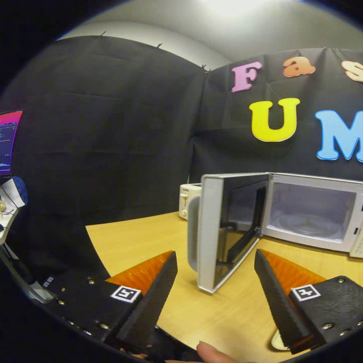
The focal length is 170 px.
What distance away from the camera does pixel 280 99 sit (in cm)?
69.3

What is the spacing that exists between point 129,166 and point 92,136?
1.004 feet

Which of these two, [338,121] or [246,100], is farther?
[246,100]

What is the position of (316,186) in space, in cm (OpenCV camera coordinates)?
(34.1, 1.2, 32.0)

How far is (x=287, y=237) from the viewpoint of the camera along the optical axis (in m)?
0.385

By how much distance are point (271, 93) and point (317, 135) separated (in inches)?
16.35

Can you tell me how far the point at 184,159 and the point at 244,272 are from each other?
0.953m

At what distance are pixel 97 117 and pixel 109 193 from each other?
1.649ft

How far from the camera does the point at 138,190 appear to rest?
991mm

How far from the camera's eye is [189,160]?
1167 millimetres

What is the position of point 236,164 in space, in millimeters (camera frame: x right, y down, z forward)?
(315, -118, 910)

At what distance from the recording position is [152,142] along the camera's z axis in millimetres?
1010

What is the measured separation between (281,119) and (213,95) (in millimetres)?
611

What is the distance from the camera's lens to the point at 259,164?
2.617 ft

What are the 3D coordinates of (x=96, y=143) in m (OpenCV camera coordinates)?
(-0.487, -0.241, 0.819)

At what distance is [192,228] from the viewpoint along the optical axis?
0.231 metres

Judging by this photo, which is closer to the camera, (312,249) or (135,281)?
(135,281)

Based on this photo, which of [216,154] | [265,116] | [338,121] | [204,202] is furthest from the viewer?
[216,154]

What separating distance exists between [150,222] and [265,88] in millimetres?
1043

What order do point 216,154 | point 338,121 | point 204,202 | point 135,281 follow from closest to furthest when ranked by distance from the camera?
point 135,281 → point 204,202 → point 338,121 → point 216,154

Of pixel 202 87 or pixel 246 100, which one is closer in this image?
pixel 246 100

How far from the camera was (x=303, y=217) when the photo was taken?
0.468 m

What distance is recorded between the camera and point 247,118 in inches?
33.74
